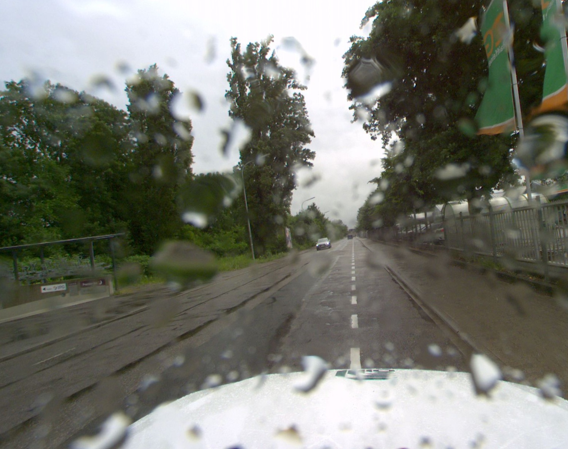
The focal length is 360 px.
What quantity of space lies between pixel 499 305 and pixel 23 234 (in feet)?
142

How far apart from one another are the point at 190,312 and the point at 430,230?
1137 cm

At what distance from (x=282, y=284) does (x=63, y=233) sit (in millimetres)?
35585

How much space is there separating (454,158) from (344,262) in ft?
32.2

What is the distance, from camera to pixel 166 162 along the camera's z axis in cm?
5244

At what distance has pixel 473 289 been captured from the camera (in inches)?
289

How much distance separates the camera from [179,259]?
6025cm

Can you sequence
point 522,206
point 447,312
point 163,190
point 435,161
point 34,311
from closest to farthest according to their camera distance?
point 447,312
point 522,206
point 435,161
point 34,311
point 163,190

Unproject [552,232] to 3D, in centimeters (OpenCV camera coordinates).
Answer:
(524, 16, 614)

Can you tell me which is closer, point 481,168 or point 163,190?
point 481,168

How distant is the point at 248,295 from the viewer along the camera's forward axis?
36.3 feet

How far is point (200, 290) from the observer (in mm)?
16741

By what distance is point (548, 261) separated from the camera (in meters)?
5.99

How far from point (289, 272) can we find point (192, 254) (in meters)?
50.8

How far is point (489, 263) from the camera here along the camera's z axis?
29.3 ft

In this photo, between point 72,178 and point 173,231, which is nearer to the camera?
point 72,178

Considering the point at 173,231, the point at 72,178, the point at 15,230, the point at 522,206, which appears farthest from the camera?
the point at 173,231

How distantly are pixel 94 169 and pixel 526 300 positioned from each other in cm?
5220

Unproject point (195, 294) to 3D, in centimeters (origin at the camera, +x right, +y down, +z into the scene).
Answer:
(-319, 265, 1474)

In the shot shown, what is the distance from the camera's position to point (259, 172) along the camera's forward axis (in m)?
46.9

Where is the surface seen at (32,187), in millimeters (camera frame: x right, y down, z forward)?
(-23035, -3413, 40315)

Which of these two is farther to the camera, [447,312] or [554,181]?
[554,181]

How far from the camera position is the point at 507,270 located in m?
7.88
